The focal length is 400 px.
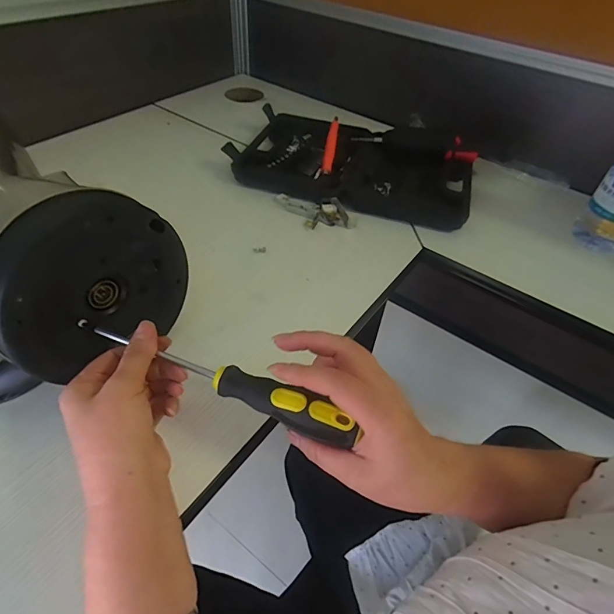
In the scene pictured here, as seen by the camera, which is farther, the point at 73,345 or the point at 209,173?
the point at 209,173

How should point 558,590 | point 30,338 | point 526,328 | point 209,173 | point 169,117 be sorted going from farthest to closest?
point 169,117
point 209,173
point 526,328
point 30,338
point 558,590

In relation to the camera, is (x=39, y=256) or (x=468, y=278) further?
(x=468, y=278)

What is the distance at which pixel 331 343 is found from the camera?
10.24 inches

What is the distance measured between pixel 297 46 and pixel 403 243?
1.726 ft

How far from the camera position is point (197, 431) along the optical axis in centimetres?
33.8

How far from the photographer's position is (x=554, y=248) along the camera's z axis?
527 mm

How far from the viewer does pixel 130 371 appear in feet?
0.867

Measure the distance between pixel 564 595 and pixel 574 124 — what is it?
627 millimetres

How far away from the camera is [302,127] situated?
0.682 meters

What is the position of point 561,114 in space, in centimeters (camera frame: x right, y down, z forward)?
(37.6, -28.5, 59.0)

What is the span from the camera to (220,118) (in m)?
0.738

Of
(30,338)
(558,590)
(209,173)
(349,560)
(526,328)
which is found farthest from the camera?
(209,173)

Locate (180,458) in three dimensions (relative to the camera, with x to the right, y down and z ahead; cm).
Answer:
(-10.2, 12.2, 32.3)

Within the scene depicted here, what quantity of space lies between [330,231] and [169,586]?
0.411 m

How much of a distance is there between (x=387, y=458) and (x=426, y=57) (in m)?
0.663

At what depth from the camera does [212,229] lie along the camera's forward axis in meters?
0.510

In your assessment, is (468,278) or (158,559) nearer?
(158,559)

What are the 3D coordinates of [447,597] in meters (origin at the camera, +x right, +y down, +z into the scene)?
(0.083, 0.171, 0.235)

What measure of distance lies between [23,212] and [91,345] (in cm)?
10.8

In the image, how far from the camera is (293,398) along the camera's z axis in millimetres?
258

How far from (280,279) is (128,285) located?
0.178 metres

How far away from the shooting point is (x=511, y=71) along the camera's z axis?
0.592 m
